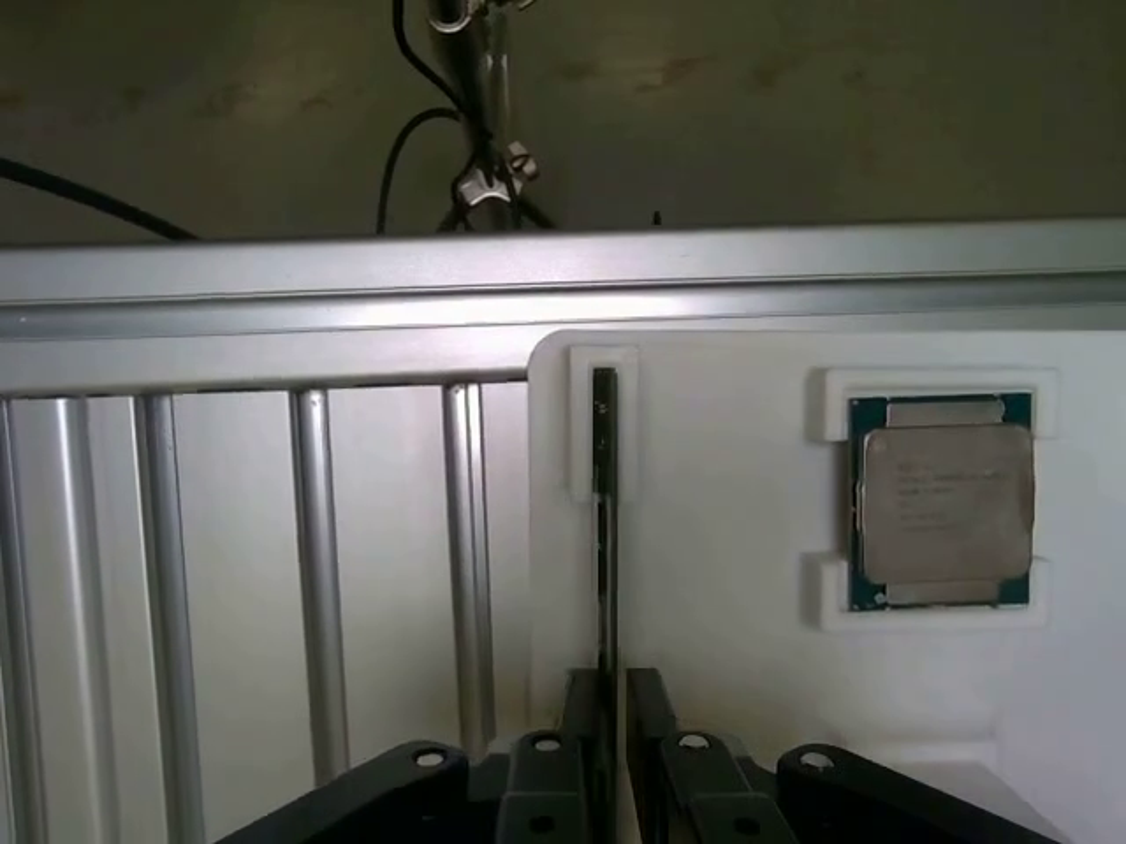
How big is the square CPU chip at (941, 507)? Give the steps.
Physical size: about 5.1 cm
Opposite edges: (940, 397), (942, 604)
Size in pixels = sqrt((942 - 940)^2 + (604 - 397)^2) = 207 px
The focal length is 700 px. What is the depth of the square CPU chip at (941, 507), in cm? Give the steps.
Depth = focal length * physical size / size in pixels = 700 * 5.1 / 207 = 17.2 cm
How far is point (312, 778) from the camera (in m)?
0.19
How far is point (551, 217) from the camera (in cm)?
101.2
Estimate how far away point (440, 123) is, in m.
1.01
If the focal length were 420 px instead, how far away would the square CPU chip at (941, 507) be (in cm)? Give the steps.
Depth = focal length * physical size / size in pixels = 420 * 5.1 / 207 = 10.3 cm
